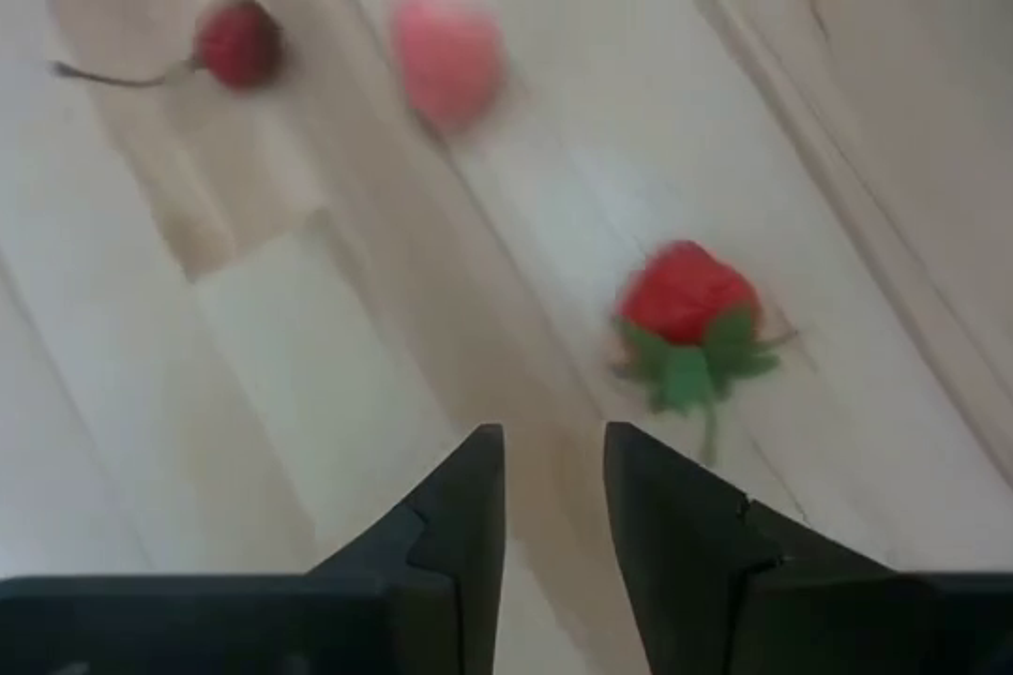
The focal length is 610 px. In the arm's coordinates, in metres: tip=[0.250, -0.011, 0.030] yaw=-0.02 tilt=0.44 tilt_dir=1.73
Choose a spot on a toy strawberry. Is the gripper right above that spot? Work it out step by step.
Toy strawberry: at (689, 299)
Spot straight below the gripper: (555, 428)
Gap right in the picture ≈ 0.031 m
Gap up in the picture ≈ 0.031 m
Picture right, in the arm's axes = (cos(yaw), sin(yaw)) = (cos(-0.02), sin(-0.02)) = (1.000, -0.020)
Picture up, in the arm's axes = (-sin(yaw), cos(yaw)) = (0.020, 1.000)
Move = gap right × picture right + gap up × picture up = 0.031 × (1.000, -0.020) + 0.031 × (0.020, 1.000) = (0.032, 0.030) m
Target = tip + move = (0.250, -0.011) + (0.032, 0.030) = (0.282, 0.019) m
Length of the move = √(0.032² + 0.030²) = 0.044 m
Lined up (within 0.02 m)? 0.044 ≥ 0.02, so no
